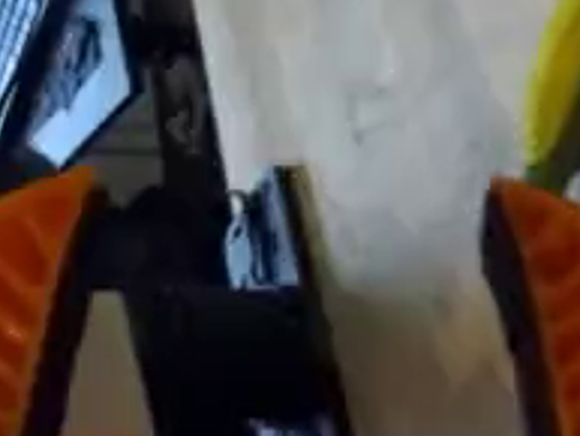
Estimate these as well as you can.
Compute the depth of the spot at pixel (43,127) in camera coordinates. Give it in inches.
I'd estimate 42.7in.
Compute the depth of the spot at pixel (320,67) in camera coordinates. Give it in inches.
I'd estimate 22.3in.
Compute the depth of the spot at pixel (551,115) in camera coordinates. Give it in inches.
I'd estimate 13.7in.
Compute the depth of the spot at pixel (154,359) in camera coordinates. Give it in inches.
I'd estimate 19.5in.
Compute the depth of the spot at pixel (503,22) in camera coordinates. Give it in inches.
I'd estimate 16.7in.
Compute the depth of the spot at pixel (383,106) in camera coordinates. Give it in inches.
I'd estimate 19.8in.
